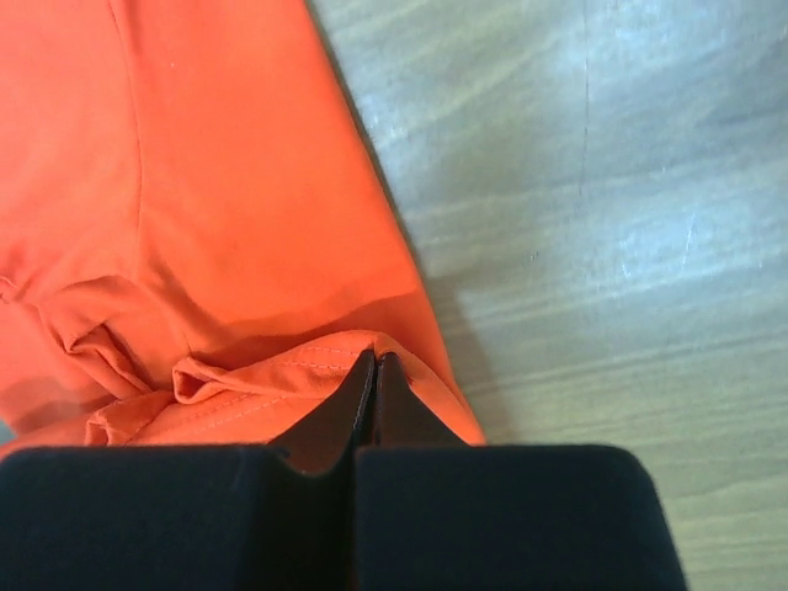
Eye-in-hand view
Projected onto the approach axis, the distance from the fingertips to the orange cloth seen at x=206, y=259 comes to 4.8 centimeters.
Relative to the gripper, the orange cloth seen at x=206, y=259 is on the left.
